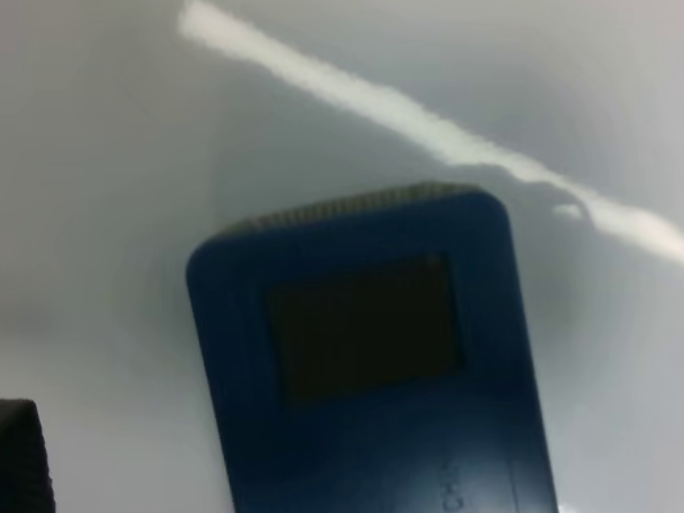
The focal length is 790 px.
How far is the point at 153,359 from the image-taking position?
16.2 centimetres

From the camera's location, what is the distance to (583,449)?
0.539 feet

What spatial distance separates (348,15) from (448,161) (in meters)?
0.035

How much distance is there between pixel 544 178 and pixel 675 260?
32mm

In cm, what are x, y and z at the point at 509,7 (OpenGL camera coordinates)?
(3.3, 4.9, -15.7)

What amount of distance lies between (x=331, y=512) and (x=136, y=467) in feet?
0.149

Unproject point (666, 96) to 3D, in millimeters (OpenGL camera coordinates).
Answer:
(64, 32, -159)

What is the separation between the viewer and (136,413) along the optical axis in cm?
16.2

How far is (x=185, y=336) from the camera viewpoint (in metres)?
0.162

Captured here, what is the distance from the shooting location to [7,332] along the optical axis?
6.35 inches

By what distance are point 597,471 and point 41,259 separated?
12.2 centimetres

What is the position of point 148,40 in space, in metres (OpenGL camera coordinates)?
(-0.038, 0.042, -0.158)

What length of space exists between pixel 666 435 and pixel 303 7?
11.5 cm

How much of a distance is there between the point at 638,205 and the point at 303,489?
88 millimetres

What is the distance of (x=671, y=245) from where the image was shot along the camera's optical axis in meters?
0.164

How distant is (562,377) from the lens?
16.4 centimetres

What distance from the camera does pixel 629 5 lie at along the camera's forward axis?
0.157 m

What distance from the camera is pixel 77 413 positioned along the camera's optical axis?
0.162 metres
